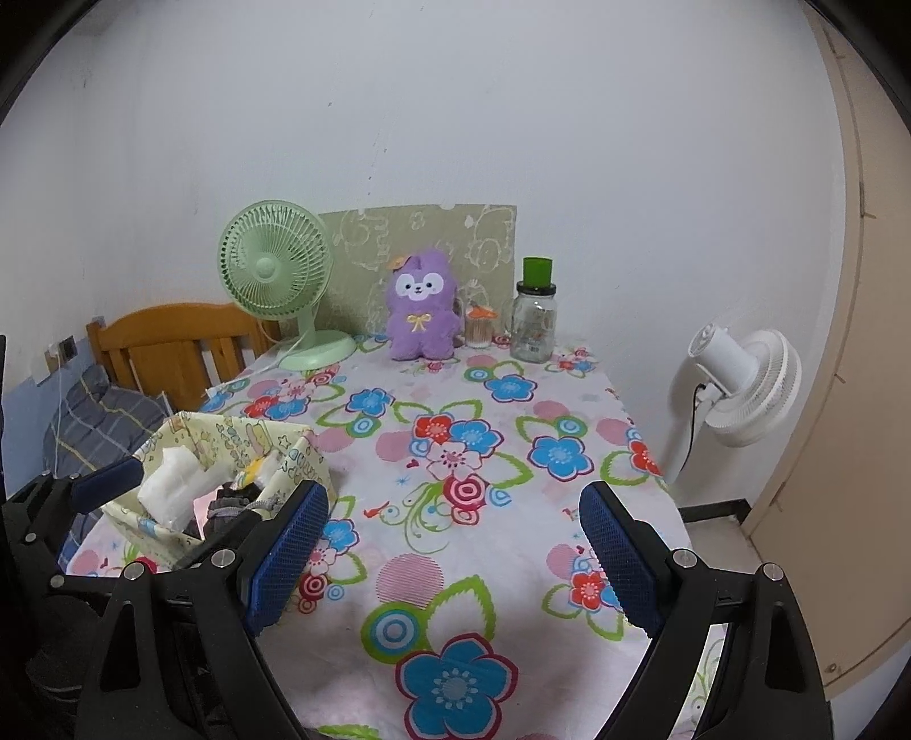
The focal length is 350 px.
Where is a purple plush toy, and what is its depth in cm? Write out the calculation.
Position in the image: (422, 327)
Edges: (387, 305), (453, 304)
Size in pixels = √((453 - 387)² + (305 - 304)²) = 66 px
Physical size ≈ 12.6 cm
Depth = focal length · physical size / size in pixels = 350 · 12.6 / 66 = 66.8 cm
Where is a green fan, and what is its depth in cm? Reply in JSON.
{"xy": [273, 250], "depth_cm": 48.3}
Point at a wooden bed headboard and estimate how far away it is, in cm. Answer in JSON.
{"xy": [156, 342], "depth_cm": 78.8}
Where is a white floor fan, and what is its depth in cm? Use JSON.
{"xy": [751, 389], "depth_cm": 53.5}
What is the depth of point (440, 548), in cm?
30.0
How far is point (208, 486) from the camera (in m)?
0.286
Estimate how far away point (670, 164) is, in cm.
53.6
